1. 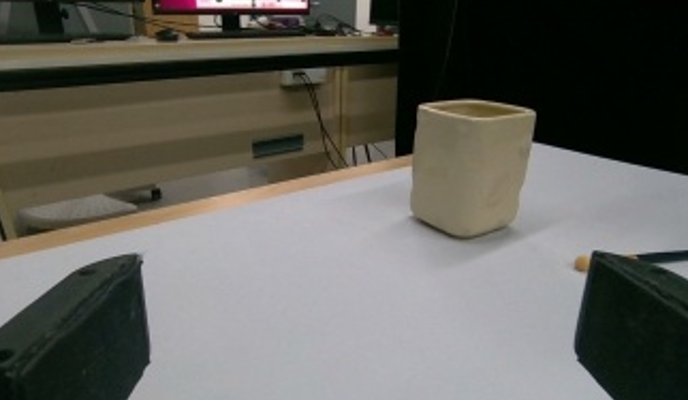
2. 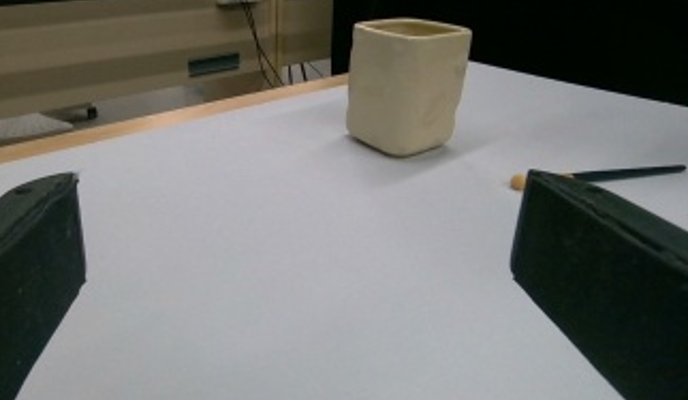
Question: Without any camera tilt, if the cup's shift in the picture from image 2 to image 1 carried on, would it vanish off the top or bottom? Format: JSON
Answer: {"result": "bottom"}

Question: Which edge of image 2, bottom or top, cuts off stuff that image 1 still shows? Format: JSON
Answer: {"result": "top"}

